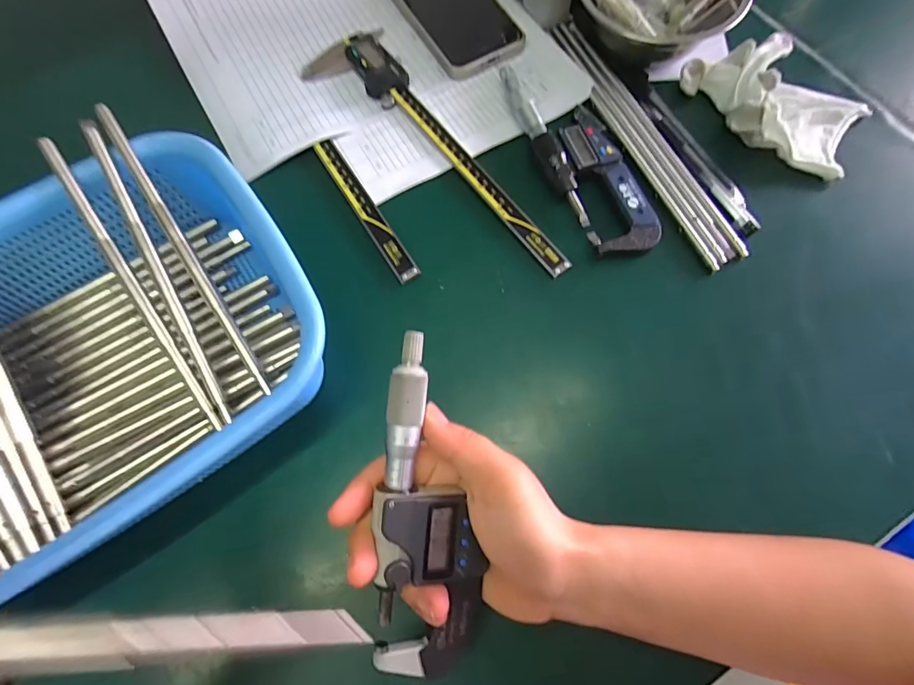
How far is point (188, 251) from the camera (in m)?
0.272
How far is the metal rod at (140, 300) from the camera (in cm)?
27.3
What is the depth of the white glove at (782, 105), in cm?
35.7
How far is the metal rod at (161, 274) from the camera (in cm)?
27.4
